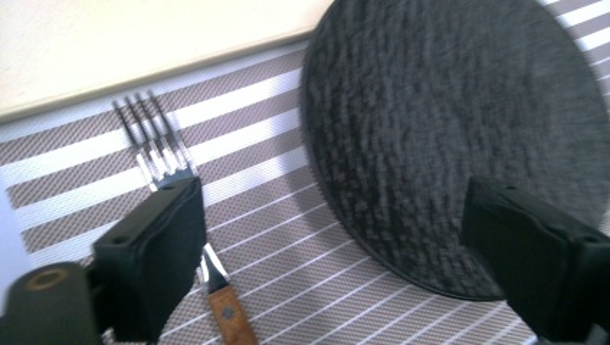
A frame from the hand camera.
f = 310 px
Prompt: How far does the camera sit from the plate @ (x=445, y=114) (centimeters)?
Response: 20 centimeters

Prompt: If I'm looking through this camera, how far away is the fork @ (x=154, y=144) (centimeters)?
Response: 17 centimeters

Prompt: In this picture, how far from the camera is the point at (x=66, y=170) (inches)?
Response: 6 inches

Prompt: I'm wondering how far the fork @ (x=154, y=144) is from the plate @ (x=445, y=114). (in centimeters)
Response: 17 centimeters

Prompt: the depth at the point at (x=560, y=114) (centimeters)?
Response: 21 centimeters

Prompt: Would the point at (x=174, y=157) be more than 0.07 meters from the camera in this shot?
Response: yes

